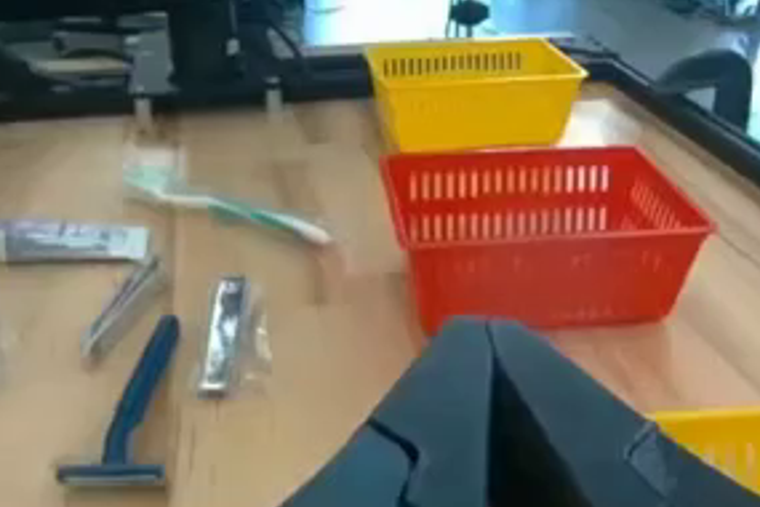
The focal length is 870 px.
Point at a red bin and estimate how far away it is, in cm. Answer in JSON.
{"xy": [548, 246], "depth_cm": 41.0}
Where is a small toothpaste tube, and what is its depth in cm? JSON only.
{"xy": [22, 241], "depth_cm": 47.8}
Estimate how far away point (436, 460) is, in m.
0.07
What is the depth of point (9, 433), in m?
0.36
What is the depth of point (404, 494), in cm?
6.2
